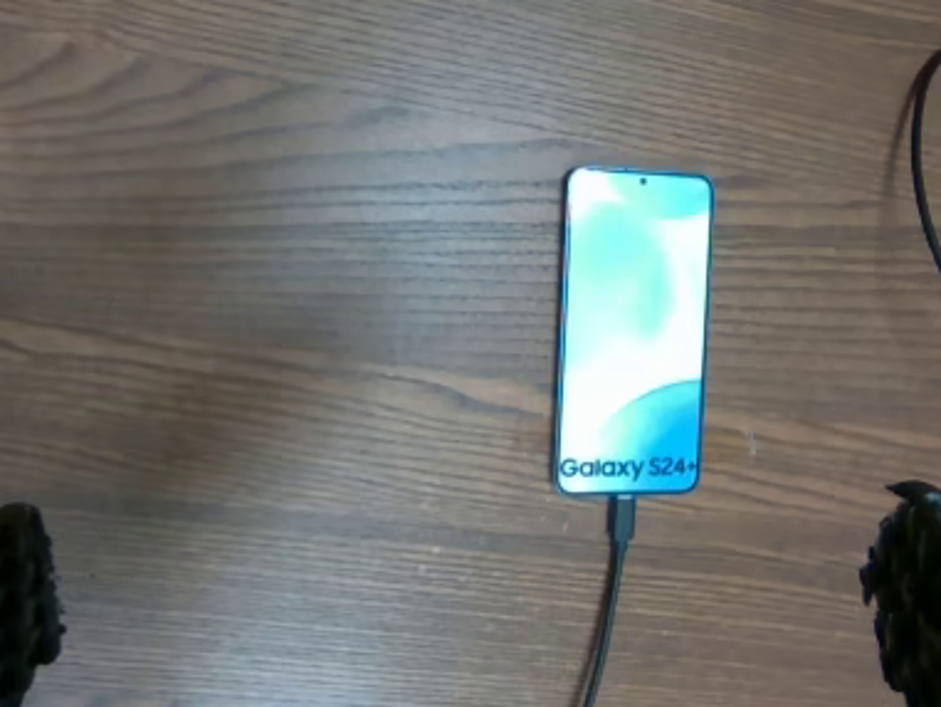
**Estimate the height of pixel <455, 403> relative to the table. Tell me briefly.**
Relative to the table, the height of pixel <455, 403> is 0.0 centimeters.

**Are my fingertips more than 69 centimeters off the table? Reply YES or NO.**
NO.

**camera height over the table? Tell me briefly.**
The lens's height over the table is 37.0 centimeters.

